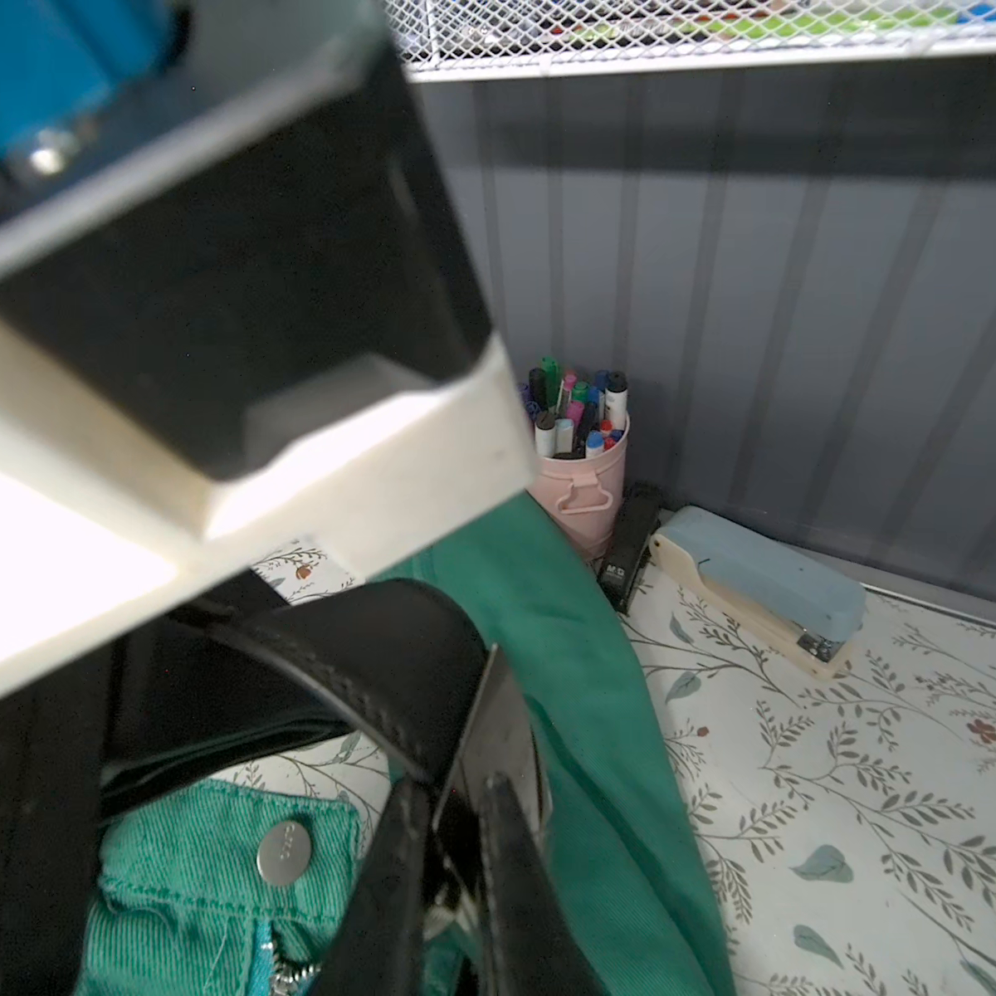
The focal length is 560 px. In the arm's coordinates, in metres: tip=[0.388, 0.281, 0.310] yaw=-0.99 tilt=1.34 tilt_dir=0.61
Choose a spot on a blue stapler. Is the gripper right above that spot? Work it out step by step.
Blue stapler: pixel (794, 603)
Where the gripper would land: (461, 806)
Gap right in the image ≈ 0.200 m
Gap up in the image ≈ 0.207 m
Image right, in the arm's axes = (cos(yaw), sin(yaw)) = (cos(-0.99), sin(-0.99)) = (0.549, -0.836)
Image up, in the arm's axes = (-sin(yaw), cos(yaw)) = (0.836, 0.549)
Move = gap right × image right + gap up × image up = 0.200 × (0.549, -0.836) + 0.207 × (0.836, 0.549) = (0.283, -0.054) m
New position = tip + move = (0.388, 0.281) + (0.283, -0.054) = (0.671, 0.227) m
Length of the move = √(0.283² + (-0.054)²) = 0.288 m
Lined up (within 0.02 m)? 0.288 ≥ 0.02, so no
